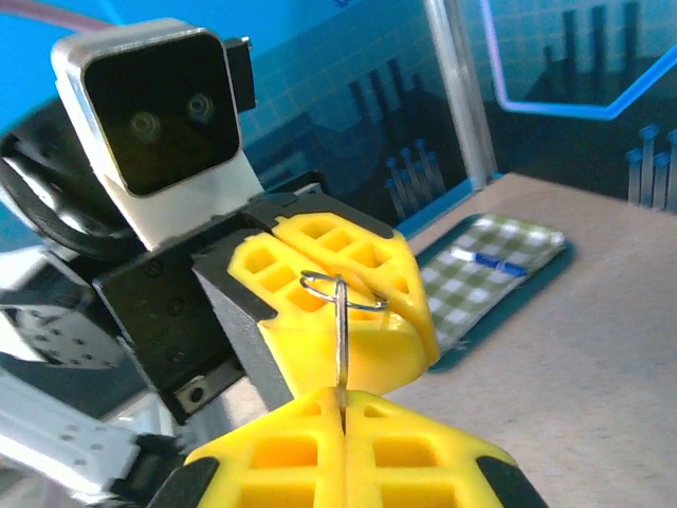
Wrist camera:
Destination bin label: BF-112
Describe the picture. Two robot grippers hold a thin metal piece with a ring above a pale tabletop, with a checked tray holding a slim blue-and-white object behind them.
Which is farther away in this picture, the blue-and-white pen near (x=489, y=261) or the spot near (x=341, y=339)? The blue-and-white pen.
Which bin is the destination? Bin BF-112
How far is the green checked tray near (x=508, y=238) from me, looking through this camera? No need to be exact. It's about 69 cm away.
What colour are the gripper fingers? The gripper fingers are yellow.
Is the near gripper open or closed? The near gripper is closed on a thin metal object.
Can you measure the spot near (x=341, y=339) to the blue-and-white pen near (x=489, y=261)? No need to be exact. About 61 cm apart.
